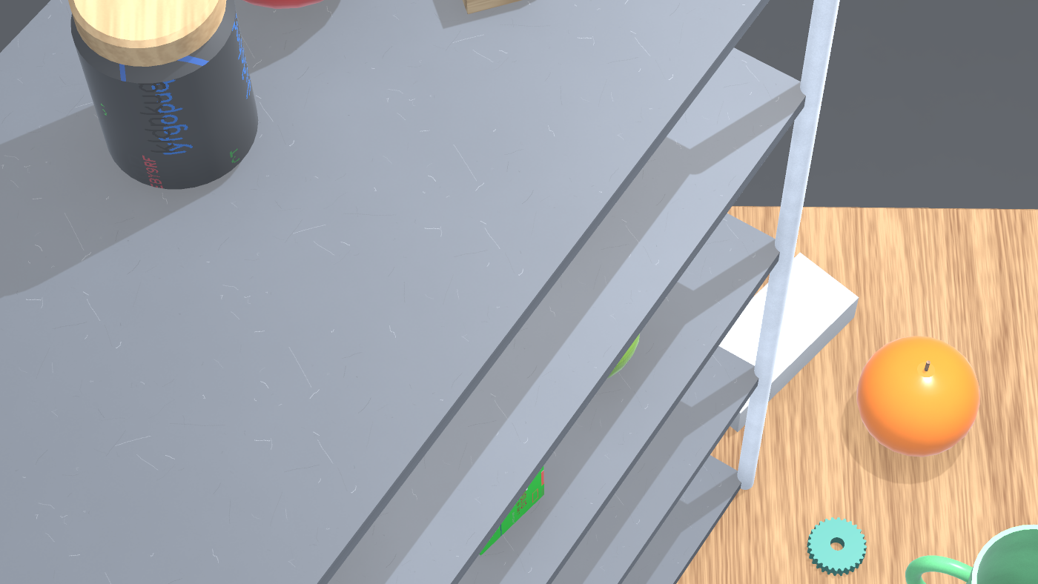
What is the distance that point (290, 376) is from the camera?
81.6cm

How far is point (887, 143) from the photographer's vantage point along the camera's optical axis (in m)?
2.493

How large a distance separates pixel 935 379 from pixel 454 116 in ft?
1.998

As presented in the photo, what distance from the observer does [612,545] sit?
1.252 meters

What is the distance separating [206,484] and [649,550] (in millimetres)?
650

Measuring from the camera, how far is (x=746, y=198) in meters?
2.459

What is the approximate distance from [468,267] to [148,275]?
12.3cm

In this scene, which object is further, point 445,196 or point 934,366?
point 934,366

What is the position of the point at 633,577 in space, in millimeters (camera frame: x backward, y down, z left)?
(-1397, 183, -73)

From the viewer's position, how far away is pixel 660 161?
103.6 cm

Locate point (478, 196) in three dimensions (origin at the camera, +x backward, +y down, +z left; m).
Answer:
(-0.855, -0.037, 0.016)

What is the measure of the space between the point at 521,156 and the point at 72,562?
0.236 meters

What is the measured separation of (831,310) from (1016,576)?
0.216 metres

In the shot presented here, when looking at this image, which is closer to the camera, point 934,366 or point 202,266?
point 202,266

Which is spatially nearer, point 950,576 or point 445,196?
point 445,196

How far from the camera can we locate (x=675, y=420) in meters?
1.291

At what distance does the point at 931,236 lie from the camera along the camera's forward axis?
60.38 inches

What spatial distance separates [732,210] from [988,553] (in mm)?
336

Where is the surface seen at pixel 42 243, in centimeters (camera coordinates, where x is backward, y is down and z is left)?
(-84.8, -1.9, 18.5)

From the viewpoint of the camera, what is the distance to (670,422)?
4.234 feet

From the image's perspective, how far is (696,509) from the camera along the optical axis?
1.420m
